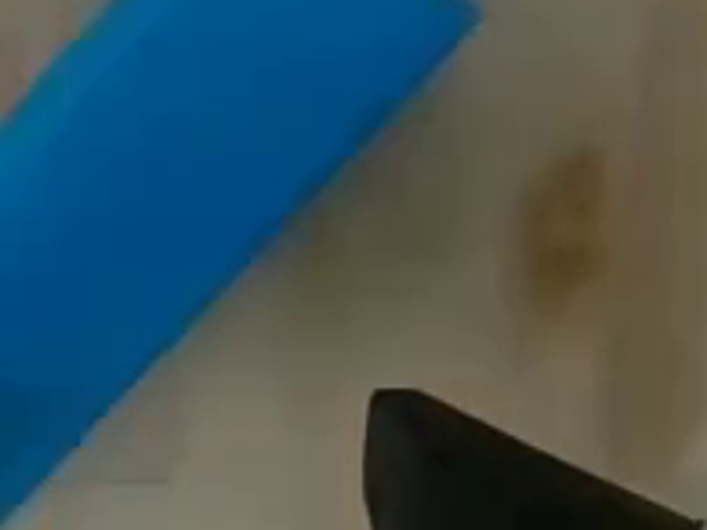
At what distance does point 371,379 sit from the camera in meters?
0.133

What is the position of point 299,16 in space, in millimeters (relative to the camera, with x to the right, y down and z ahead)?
(-5, -22, 105)

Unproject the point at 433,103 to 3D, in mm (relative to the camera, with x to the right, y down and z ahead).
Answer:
(7, -17, 126)

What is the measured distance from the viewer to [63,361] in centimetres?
10.7

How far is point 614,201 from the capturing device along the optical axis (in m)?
0.134

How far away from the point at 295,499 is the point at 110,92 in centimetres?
5.5

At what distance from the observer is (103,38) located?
0.337 ft

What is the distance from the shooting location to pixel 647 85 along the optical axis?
0.132m

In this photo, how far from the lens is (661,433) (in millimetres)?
145

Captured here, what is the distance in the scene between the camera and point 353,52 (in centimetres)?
10.7

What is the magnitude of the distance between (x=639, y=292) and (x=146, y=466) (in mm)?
57

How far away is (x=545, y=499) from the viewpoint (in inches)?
3.41

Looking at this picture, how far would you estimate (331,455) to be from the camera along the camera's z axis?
135 millimetres

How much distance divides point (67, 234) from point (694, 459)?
80 mm

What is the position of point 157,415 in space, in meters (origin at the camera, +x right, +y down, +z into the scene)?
(-0.022, 0.016, 0.128)
